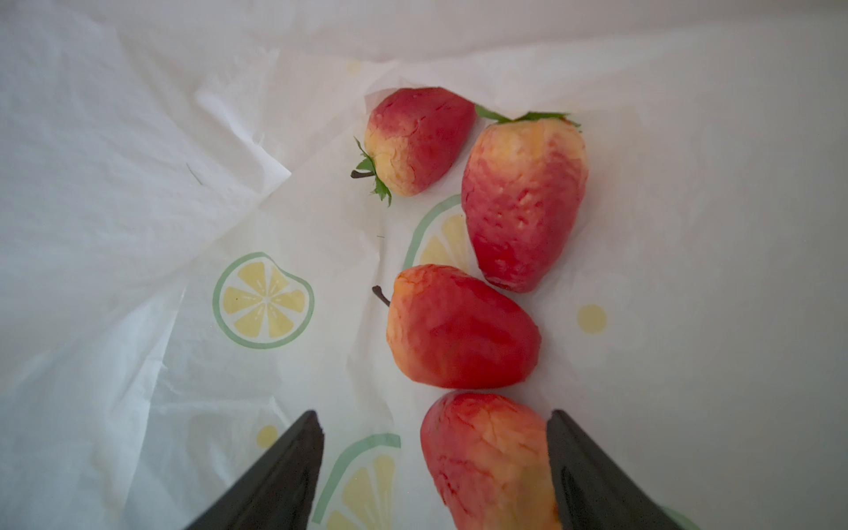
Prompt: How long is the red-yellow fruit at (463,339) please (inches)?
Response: 2.8

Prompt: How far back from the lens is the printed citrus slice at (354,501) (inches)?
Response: 6.9

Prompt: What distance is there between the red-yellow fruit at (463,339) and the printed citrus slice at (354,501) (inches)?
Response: 4.9

